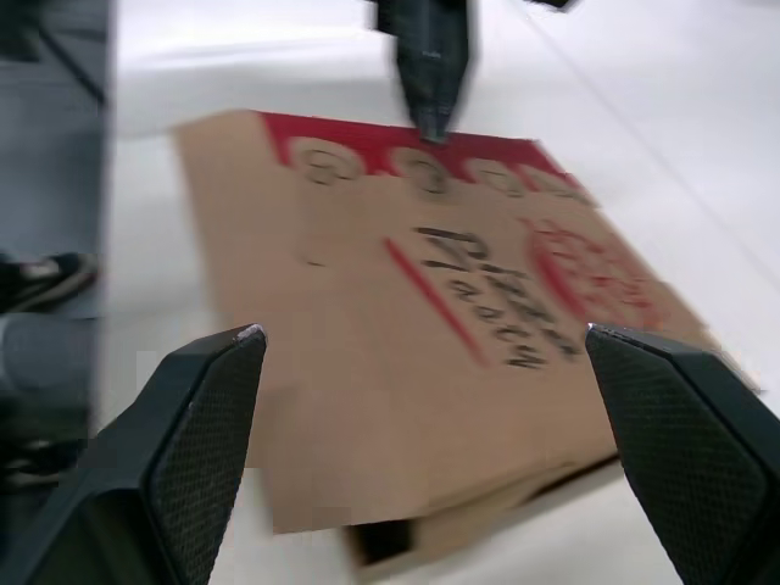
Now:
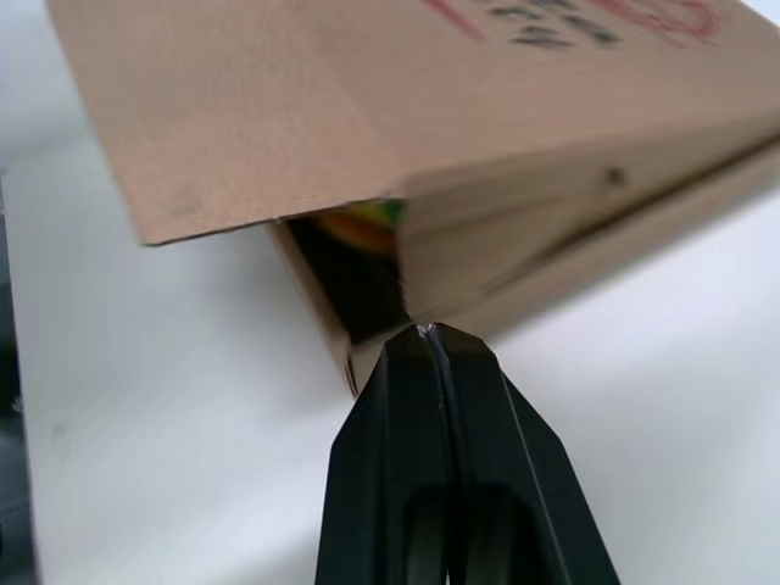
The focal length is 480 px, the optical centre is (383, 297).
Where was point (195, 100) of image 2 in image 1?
[292, 382]
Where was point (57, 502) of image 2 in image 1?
out of view
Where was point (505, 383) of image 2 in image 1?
on the gripper
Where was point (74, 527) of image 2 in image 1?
out of view
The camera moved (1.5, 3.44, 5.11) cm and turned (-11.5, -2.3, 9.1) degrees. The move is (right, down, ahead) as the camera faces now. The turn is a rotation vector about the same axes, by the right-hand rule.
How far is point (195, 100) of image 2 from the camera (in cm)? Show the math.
Same point in image 1: (292, 382)
Lens distortion: small
Corrected for the turn = (292, 382) rotated by (11.5, 2.3, -9.1) degrees = (320, 296)
Disparity in y = 296 − 100 = 196 px
Pixels from centre = 296 − 297 = -1 px
Depth = (focal length × move down − pixels from centre × move ahead) / disparity = (480 × 3.44 − (-1) × 5.11) / 196 = (1651.2 − (-5.11)) / 196 = 1656.31 / 196 = 8.5 cm
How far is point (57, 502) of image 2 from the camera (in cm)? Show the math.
Same point in image 1: out of view, so can't triangulate
Estimated depth ≈ 15.5 cm
